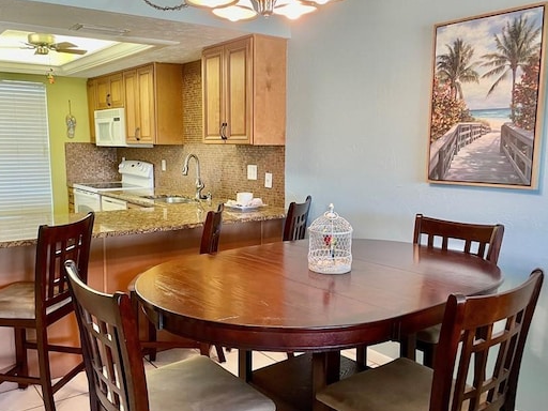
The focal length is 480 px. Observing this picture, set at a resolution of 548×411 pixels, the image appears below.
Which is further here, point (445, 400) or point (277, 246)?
point (277, 246)

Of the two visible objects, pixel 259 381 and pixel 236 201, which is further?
pixel 236 201

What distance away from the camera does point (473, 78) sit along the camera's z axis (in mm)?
2411

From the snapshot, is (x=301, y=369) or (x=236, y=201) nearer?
(x=301, y=369)

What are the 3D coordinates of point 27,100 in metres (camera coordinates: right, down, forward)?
(-2.82, -1.20, 5.42)

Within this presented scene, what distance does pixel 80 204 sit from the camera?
17.5ft

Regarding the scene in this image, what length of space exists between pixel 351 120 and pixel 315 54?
0.59 metres

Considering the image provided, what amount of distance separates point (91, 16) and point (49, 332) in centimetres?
183

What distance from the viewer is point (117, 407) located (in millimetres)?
1373

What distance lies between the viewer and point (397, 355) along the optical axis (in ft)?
9.60

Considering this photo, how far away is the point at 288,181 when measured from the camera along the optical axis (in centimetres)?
366

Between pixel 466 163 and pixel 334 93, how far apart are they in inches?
42.0

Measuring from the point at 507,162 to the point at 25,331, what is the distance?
2.59m

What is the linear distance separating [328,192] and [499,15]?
145cm

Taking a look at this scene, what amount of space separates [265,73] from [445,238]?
177cm

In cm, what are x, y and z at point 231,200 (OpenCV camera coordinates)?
(-36, -4, 408)

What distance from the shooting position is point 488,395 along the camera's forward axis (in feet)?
4.82

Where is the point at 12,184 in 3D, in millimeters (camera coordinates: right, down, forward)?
(-2971, -237, 5347)

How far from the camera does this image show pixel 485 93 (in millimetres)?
2366

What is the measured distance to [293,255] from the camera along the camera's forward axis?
7.29ft

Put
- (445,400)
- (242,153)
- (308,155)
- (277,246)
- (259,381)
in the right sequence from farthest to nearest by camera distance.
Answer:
(242,153) → (308,155) → (277,246) → (259,381) → (445,400)

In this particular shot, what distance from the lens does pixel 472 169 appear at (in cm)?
245

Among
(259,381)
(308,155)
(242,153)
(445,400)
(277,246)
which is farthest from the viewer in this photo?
(242,153)
